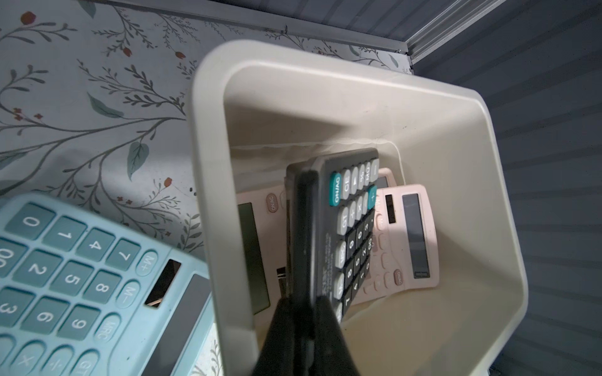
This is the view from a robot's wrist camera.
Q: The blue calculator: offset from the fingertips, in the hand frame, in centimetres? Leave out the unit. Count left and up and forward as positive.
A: [13.2, -4.6, 3.1]
